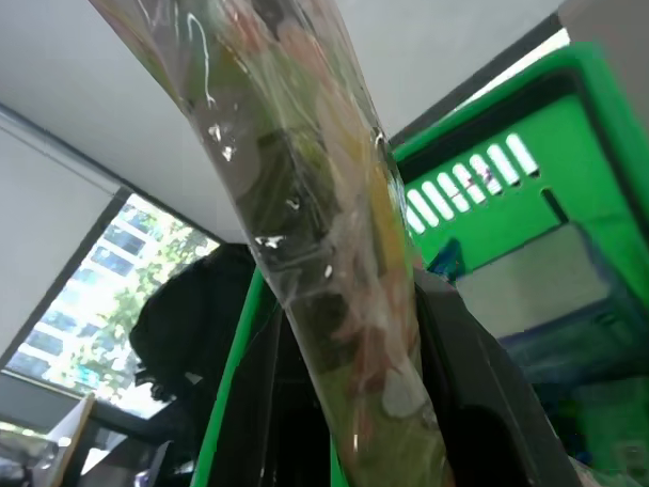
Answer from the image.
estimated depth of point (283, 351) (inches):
2.7
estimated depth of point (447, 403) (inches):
2.4
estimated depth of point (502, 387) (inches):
2.4
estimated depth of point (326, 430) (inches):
2.6
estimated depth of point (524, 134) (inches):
11.3
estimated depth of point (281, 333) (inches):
2.8
